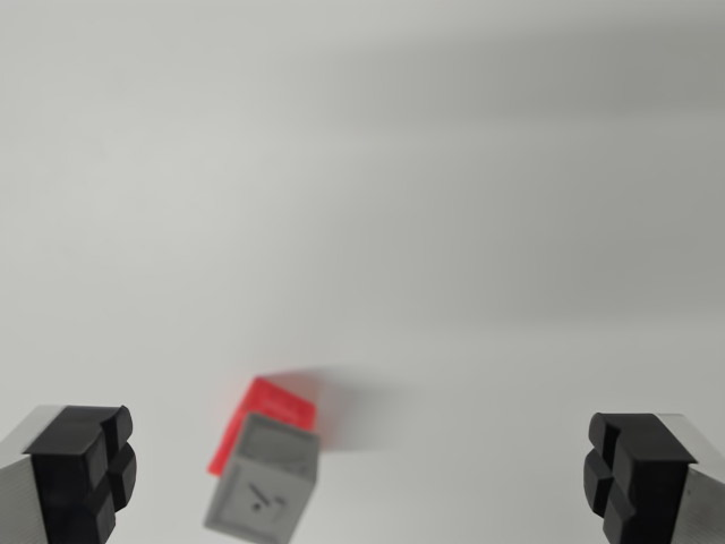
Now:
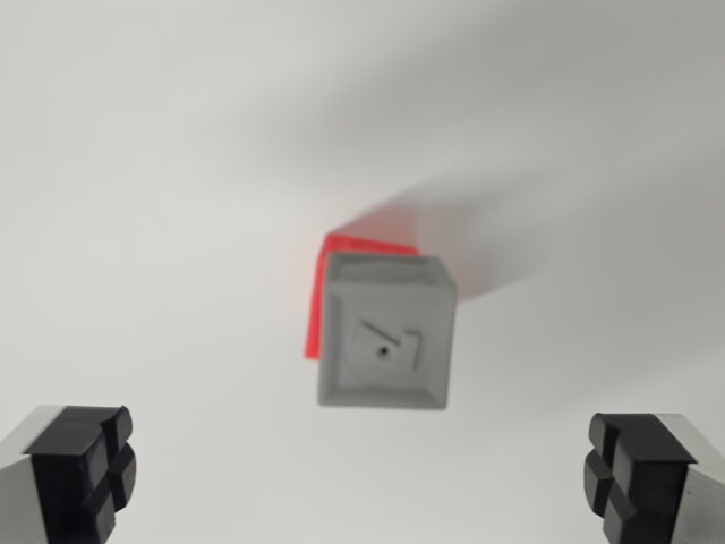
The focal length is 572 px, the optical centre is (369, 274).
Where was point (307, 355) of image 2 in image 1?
[210, 470]
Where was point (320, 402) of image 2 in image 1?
[204, 525]
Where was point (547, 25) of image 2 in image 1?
[445, 300]
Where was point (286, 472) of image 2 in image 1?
[165, 526]
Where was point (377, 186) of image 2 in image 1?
[301, 358]
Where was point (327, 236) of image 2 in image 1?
[255, 378]
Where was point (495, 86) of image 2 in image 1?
[400, 324]
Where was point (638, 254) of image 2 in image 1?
[461, 458]
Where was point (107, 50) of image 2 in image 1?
[143, 211]
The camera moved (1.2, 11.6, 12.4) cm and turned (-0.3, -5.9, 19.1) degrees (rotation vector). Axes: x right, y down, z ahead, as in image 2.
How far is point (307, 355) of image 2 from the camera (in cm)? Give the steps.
Match in image 1: (210, 470)
Lens distortion: small
With the camera's turn undone = (210, 470) rotated by (0.3, 5.9, -19.1) degrees = (341, 494)
Shift in y = 494 - 355 = 139 px
Pixels from centre = 494 - 274 = 220 px
Depth = (focal length * move down - pixels from centre * move ahead) / shift = (572 * 11.6 - 220 * 12.4) / 139 = (6635.2 - 2728) / 139 = 3907.2 / 139 = 28.1 cm
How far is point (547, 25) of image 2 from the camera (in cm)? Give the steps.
Match in image 1: (445, 300)
Lens distortion: small
With the camera's turn undone = (445, 300) rotated by (0.3, 5.9, -19.1) degrees = (509, 261)
Shift in y = 261 - 25 = 236 px
Pixels from centre = 261 - 274 = -13 px
Depth = (focal length * move down - pixels from centre * move ahead) / shift = (572 * 11.6 - (-13) * 12.4) / 236 = (6635.2 - (-161.2)) / 236 = 6796.4 / 236 = 28.8 cm
